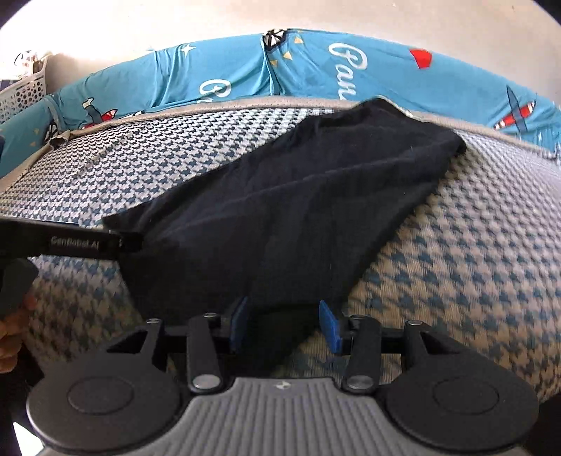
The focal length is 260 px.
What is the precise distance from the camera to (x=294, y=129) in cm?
34.1

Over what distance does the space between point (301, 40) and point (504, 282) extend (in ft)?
1.784

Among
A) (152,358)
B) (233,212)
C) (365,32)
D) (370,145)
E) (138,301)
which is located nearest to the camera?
(152,358)

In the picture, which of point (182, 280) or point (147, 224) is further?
point (147, 224)

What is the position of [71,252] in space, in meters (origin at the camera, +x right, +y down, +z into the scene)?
(-0.155, 0.007, 0.147)

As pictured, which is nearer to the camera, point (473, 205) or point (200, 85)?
point (473, 205)

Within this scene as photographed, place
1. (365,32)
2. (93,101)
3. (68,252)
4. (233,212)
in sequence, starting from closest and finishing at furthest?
(68,252) < (233,212) < (365,32) < (93,101)

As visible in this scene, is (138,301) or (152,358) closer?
(152,358)

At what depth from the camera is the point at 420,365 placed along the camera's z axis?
0.188ft

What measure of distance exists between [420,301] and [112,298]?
0.256 metres

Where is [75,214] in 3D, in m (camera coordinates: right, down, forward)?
(-0.302, -0.042, 0.295)

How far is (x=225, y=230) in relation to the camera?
22.6cm

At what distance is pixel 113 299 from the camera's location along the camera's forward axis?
193 millimetres

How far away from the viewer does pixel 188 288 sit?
19.2cm

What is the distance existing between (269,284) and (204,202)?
0.405 ft

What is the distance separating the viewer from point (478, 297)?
0.554 feet

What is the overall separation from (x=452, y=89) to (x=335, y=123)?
1.145 ft

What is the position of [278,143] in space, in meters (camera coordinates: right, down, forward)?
(-0.005, -0.129, 0.326)

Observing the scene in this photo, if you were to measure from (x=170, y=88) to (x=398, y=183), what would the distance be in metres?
0.537

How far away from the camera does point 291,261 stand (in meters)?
0.204

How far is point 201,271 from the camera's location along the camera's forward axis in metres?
0.202

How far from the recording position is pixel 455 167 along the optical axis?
0.309 metres

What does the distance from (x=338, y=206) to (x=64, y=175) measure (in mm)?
546
